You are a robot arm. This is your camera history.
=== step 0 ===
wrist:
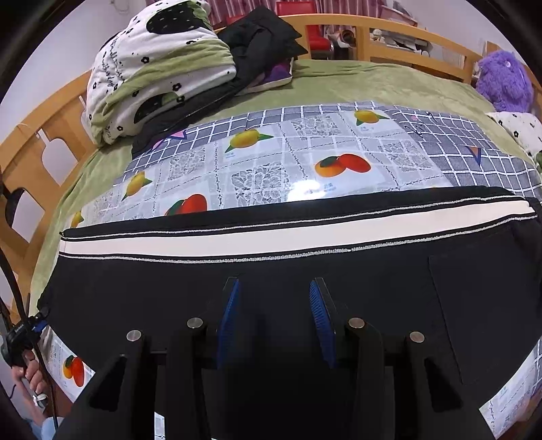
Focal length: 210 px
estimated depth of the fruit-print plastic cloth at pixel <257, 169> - 30.1 centimeters
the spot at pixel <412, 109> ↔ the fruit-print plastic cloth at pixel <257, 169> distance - 43.1 centimeters
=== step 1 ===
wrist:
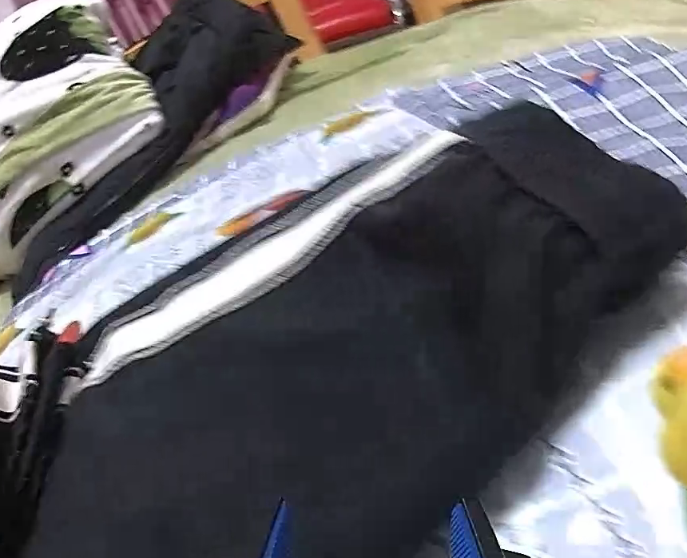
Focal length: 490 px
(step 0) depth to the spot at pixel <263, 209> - 24.9 centimeters
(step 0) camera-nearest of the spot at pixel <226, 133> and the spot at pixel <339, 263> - the spot at pixel <339, 263>
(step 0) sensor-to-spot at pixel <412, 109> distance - 37.3 centimeters
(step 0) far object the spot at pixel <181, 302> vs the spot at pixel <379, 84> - the spot at pixel <379, 84>
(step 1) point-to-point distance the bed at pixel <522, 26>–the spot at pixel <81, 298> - 80.6 centimeters
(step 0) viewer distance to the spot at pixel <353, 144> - 30.6 centimeters
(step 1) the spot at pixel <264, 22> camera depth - 79.6 centimeters
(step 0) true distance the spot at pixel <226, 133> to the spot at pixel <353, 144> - 25.8 centimeters
